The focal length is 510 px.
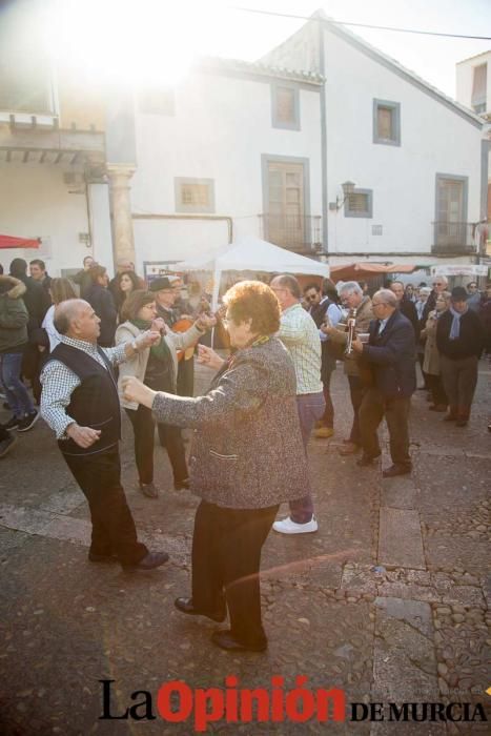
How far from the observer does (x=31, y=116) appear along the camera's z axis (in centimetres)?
1058

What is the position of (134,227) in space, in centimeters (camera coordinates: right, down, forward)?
(-333, -419, 1529)

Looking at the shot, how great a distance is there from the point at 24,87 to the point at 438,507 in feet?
39.1

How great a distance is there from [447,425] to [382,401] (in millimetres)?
2198

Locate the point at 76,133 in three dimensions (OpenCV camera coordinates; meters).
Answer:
(-3.67, -5.09, 11.09)

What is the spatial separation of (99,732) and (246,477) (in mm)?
1229

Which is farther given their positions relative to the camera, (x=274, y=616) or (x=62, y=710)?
(x=274, y=616)

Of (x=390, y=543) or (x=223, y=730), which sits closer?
(x=223, y=730)

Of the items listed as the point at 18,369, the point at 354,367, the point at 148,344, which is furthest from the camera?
the point at 18,369

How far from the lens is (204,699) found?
2.33 m

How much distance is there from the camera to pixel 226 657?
258cm

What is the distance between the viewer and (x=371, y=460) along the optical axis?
5098mm

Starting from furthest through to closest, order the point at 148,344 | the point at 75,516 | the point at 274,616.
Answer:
the point at 75,516 > the point at 148,344 > the point at 274,616

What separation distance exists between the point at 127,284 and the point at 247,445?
5.24 metres

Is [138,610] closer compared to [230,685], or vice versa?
[230,685]

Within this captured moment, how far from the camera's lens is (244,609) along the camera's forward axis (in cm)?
249

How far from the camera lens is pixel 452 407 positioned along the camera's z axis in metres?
6.64

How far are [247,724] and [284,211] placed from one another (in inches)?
686

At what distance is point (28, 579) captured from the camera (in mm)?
3244

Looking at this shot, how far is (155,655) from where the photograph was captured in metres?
2.60

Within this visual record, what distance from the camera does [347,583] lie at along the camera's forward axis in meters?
3.20

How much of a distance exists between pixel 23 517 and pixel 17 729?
209 cm

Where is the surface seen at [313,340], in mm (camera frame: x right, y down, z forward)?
(535, -218, 4008)
